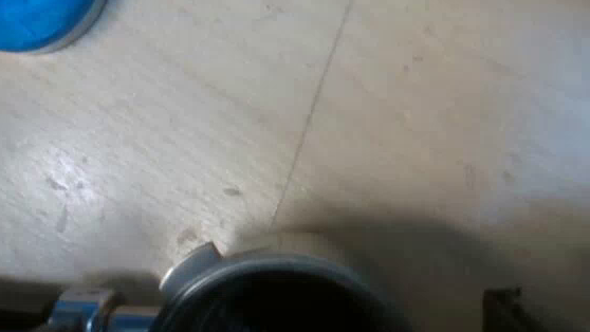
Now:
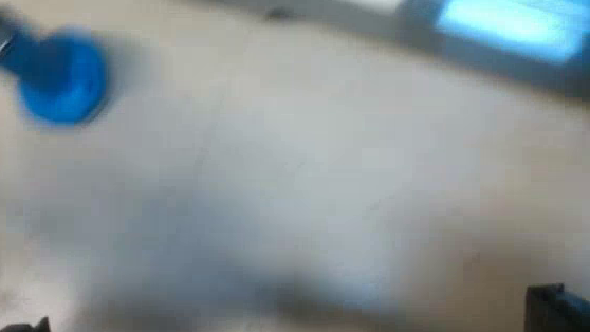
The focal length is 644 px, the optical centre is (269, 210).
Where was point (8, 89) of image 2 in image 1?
out of view
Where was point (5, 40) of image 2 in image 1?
out of view
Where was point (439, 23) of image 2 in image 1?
out of view
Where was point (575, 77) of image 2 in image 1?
out of view
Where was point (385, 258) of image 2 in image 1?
out of view
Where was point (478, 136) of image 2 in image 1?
out of view
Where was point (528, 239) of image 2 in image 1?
out of view
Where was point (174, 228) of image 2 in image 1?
hidden
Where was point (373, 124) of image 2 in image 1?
out of view
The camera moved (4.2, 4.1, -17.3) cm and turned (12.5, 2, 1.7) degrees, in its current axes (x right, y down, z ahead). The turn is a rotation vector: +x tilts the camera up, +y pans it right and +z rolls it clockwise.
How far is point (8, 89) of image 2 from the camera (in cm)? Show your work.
Match in image 1: out of view, so can't triangulate
Estimated depth ~ 35.9 cm
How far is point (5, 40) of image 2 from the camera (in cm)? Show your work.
Match in image 1: out of view, so can't triangulate
Estimated depth ~ 28.3 cm
